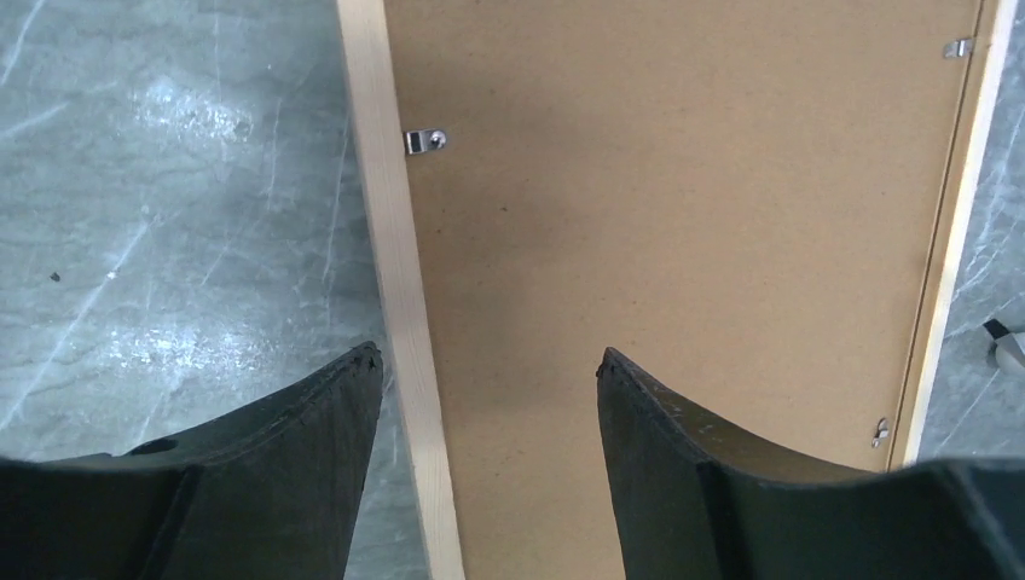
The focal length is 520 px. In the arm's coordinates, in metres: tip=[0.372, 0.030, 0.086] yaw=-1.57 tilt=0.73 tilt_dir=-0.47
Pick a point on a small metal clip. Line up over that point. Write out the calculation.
Small metal clip: pixel (428, 139)
Where the gripper would land: (435, 299)
Offset right in the picture ≈ -0.002 m
Offset up in the picture ≈ 0.061 m
Picture right, in the arm's axes = (cos(yaw), sin(yaw)) = (cos(-1.57), sin(-1.57)) = (0.001, -1.000)
Picture up, in the arm's axes = (-sin(yaw), cos(yaw)) = (1.000, 0.001)
Move = offset right × picture right + offset up × picture up = -0.002 × (0.001, -1.000) + 0.061 × (1.000, 0.001) = (0.061, 0.002) m
New position = tip + move = (0.372, 0.030) + (0.061, 0.002) = (0.433, 0.032) m
Distance to move = √(0.061² + 0.002²) = 0.061 m
Lined up before moving (within 0.02 m)? 0.061 ≥ 0.02, so no
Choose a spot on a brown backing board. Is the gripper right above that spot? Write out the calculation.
Brown backing board: pixel (677, 192)
Where the gripper would land: (435, 299)
Offset right in the picture ≈ 0.110 m
Offset up in the picture ≈ 0.040 m
Picture right, in the arm's axes = (cos(yaw), sin(yaw)) = (cos(-1.57), sin(-1.57)) = (0.001, -1.000)
Picture up, in the arm's axes = (-sin(yaw), cos(yaw)) = (1.000, 0.001)
Move = offset right × picture right + offset up × picture up = 0.110 × (0.001, -1.000) + 0.040 × (1.000, 0.001) = (0.040, -0.110) m
New position = tip + move = (0.372, 0.030) + (0.040, -0.110) = (0.412, -0.080) m
Distance to move = √(0.040² + (-0.110)²) = 0.117 m
Lined up (within 0.02 m)? 0.117 ≥ 0.02, so no
